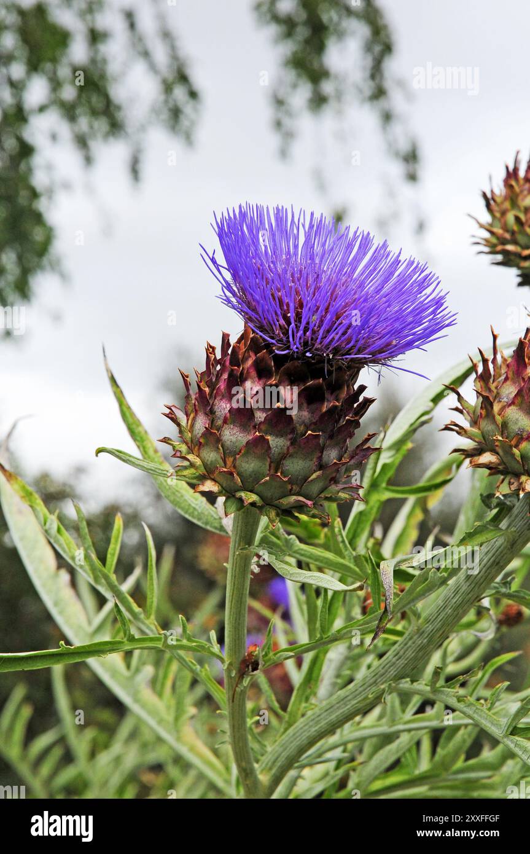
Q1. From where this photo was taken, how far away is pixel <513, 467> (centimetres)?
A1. It's about 40.0 cm away.

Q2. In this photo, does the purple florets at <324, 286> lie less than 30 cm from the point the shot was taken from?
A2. No.

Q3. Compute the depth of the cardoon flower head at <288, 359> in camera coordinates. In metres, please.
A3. Roughly 0.407 m from the viewpoint.

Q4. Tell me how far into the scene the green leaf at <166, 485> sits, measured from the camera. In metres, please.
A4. The depth is 0.438 m.

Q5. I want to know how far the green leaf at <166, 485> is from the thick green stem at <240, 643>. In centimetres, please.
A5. Looks like 6.4 cm.

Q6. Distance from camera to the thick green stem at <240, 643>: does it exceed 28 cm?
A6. Yes.

